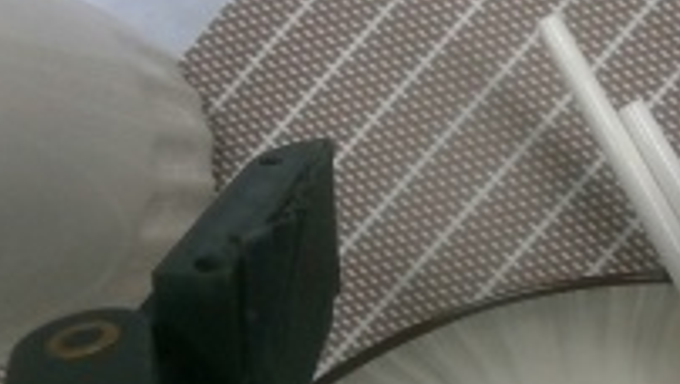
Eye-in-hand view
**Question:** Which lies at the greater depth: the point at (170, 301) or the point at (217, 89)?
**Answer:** point at (217, 89)

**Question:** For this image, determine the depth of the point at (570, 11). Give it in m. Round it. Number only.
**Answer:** 0.14

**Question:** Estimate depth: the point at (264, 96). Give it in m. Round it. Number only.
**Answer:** 0.15

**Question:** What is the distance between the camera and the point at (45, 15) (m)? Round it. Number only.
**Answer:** 0.11

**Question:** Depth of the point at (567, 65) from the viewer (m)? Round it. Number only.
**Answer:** 0.13

